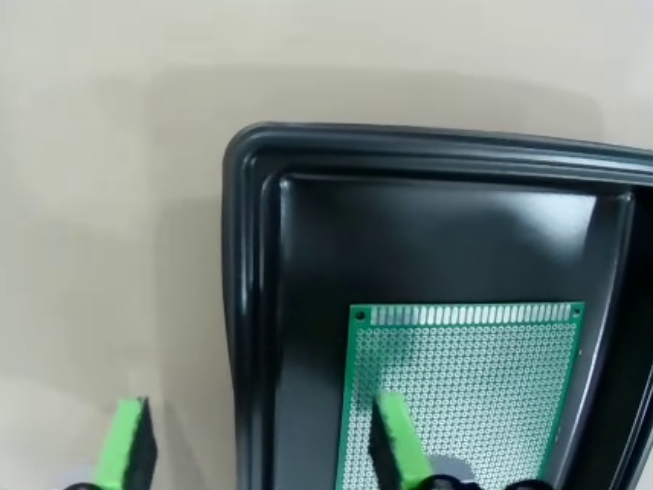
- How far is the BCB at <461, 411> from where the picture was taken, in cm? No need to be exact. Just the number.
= 18
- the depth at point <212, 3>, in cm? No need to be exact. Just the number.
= 14
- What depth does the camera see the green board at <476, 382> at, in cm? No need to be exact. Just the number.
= 17
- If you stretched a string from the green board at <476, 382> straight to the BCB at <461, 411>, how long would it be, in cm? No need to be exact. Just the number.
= 1
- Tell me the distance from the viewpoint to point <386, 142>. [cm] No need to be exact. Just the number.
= 12
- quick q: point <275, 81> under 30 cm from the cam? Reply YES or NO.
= YES
